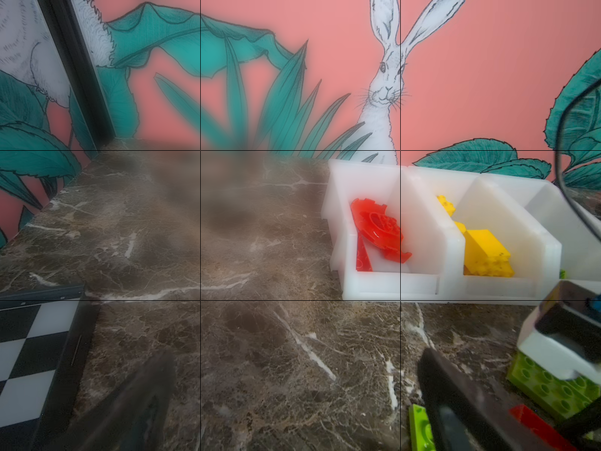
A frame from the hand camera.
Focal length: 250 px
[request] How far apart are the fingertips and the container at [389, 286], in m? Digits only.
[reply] 0.204
